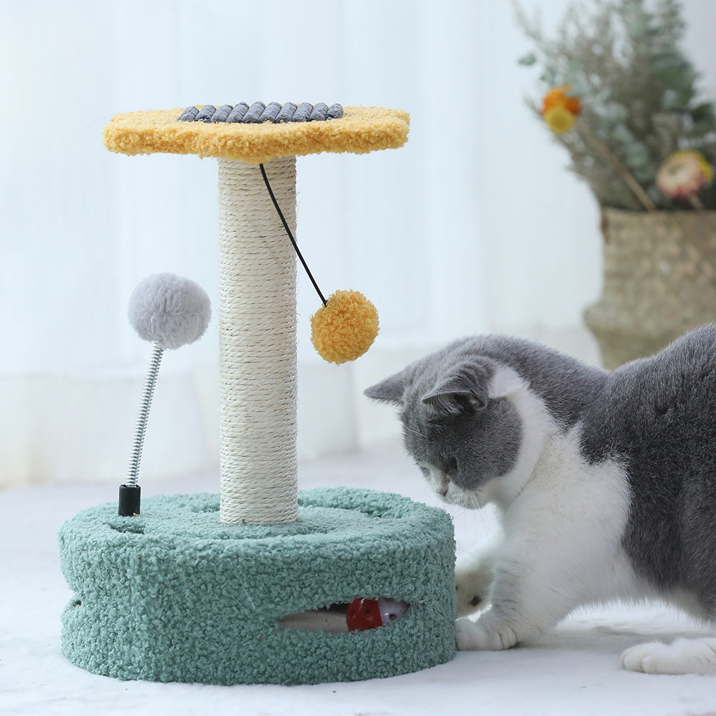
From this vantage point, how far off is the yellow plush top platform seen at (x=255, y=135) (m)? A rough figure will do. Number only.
1.2

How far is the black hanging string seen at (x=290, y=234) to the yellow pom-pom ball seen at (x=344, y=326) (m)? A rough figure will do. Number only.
0.1

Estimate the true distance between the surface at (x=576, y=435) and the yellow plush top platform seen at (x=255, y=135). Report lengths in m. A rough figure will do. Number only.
0.4

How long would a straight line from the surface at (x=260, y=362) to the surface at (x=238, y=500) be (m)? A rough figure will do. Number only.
0.1

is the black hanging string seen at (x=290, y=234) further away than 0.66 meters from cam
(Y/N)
Y

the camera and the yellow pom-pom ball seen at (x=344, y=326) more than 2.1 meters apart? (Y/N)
N

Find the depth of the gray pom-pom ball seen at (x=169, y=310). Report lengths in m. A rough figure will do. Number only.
1.3

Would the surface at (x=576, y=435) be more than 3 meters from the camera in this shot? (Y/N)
N

